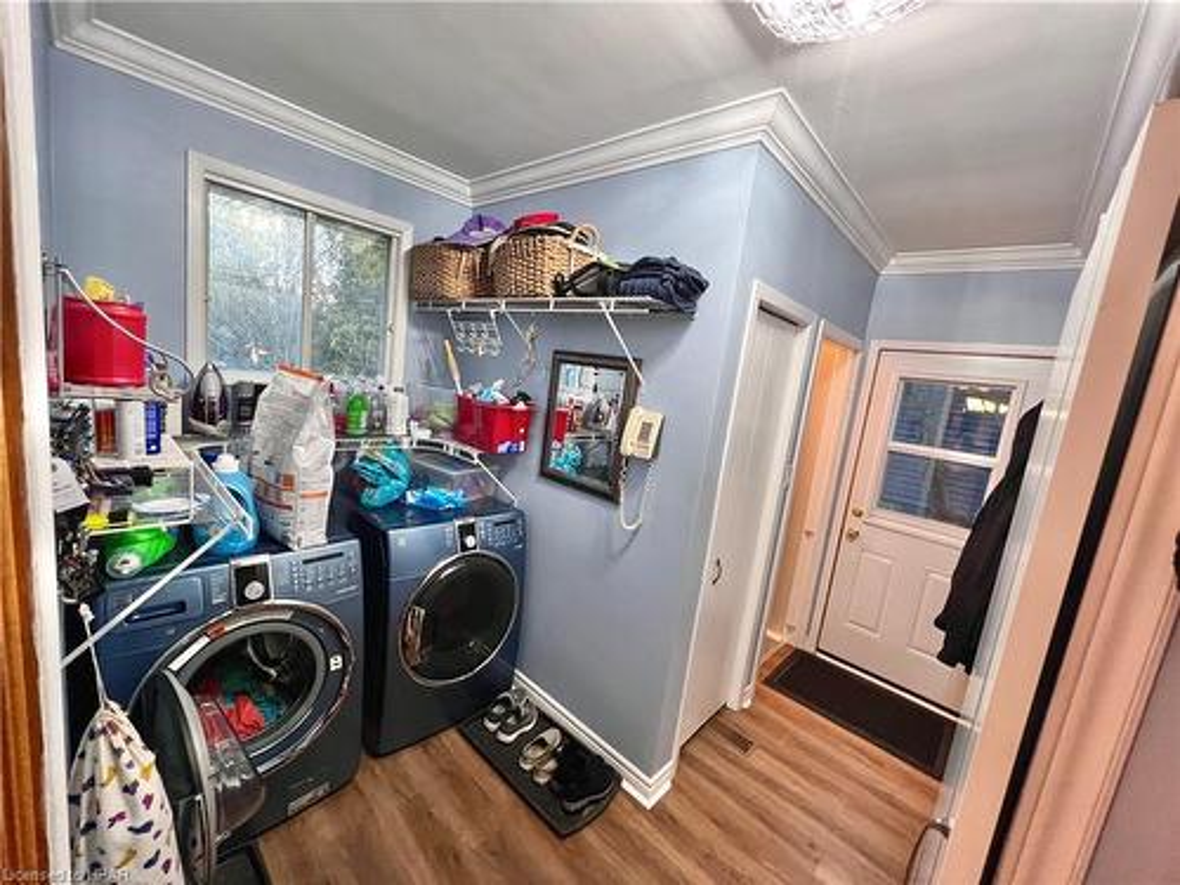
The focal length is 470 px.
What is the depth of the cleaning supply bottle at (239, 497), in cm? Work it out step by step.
Edges: (217, 455), (234, 557)
True size: about 31.1 cm
Size in pixels = sqrt((234 - 217)^2 + (557 - 455)^2) = 103 px
Distance = focal length * true size / size in pixels = 470 * 31.1 / 103 = 141.9 cm
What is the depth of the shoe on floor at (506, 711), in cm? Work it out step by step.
Edges: (520, 691), (487, 730)
True size: about 23.3 cm
Size in pixels = sqrt((520 - 487)^2 + (730 - 691)^2) = 51 px
Distance = focal length * true size / size in pixels = 470 * 23.3 / 51 = 214.7 cm
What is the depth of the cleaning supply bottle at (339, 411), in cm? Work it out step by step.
Edges: (334, 377), (343, 436)
True size: about 26.8 cm
Size in pixels = sqrt((343 - 334)^2 + (436 - 377)^2) = 60 px
Distance = focal length * true size / size in pixels = 470 * 26.8 / 60 = 209.9 cm
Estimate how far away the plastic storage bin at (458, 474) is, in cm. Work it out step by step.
Edges: (411, 468), (496, 484)
True size: about 40.7 cm
Size in pixels = sqrt((496 - 411)^2 + (484 - 468)^2) = 86 px
Distance = focal length * true size / size in pixels = 470 * 40.7 / 86 = 222.4 cm
